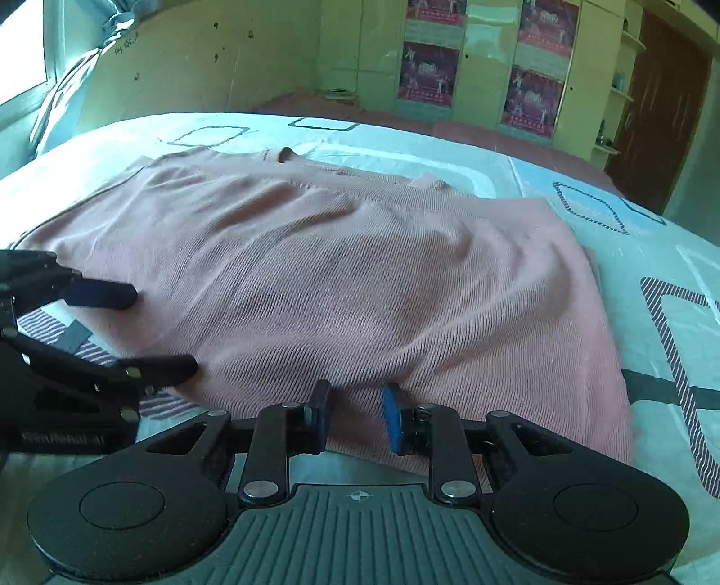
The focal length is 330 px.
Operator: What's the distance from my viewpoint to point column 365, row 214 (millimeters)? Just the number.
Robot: 259
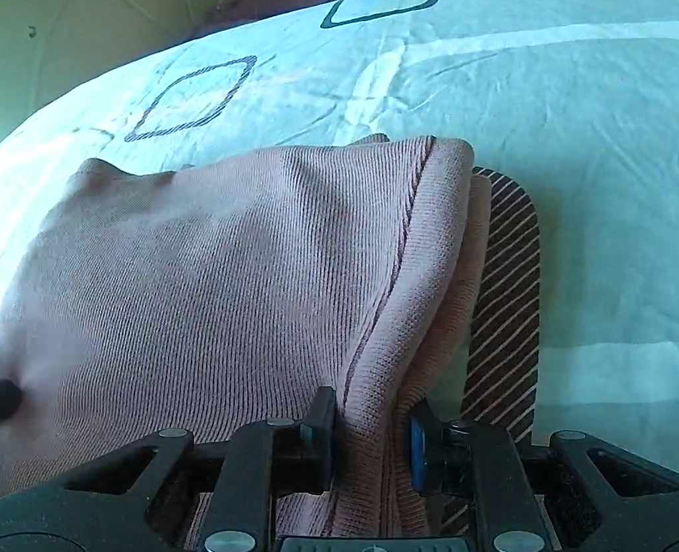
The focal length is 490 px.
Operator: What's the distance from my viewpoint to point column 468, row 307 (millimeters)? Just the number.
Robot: 152
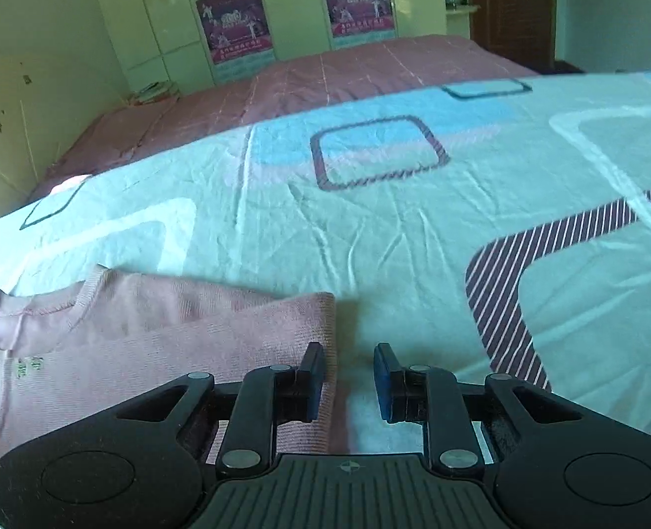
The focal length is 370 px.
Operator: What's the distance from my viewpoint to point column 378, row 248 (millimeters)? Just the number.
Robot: 222
